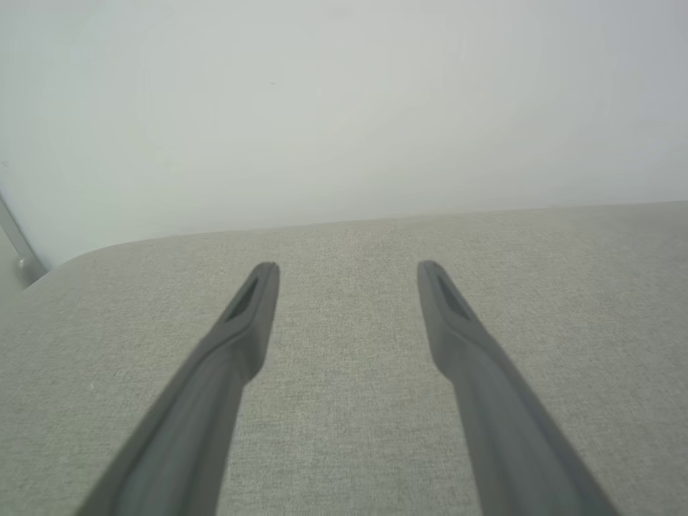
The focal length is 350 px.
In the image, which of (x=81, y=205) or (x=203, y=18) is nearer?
(x=203, y=18)

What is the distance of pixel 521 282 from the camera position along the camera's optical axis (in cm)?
30.9

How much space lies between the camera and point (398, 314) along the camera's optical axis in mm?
291

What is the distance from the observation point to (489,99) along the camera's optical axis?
0.560 meters

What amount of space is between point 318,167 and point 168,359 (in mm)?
436

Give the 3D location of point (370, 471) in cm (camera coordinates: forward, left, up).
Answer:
(19.3, -1.5, -11.7)

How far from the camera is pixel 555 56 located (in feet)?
1.722

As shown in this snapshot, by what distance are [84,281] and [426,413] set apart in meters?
0.395

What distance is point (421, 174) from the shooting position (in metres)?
0.629

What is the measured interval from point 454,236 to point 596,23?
1.459 feet

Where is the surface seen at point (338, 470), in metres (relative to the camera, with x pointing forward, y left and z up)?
(0.195, 0.003, -0.117)

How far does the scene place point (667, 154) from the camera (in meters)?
0.600

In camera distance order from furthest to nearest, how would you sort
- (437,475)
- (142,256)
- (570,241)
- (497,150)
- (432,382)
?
(497,150) → (142,256) → (570,241) → (432,382) → (437,475)

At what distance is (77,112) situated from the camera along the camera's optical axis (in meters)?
0.586

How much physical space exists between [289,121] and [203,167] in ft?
0.589

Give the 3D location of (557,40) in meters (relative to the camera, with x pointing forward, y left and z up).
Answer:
(0.513, -0.336, 0.343)

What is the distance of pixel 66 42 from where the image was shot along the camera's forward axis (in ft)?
1.735

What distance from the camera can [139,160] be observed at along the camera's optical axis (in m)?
0.629

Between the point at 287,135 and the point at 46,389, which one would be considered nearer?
the point at 46,389

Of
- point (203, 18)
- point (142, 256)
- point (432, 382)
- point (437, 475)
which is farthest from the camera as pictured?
point (203, 18)

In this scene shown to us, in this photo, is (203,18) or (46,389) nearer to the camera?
(46,389)

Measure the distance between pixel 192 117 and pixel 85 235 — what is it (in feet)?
1.145

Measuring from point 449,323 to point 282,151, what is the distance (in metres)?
0.587
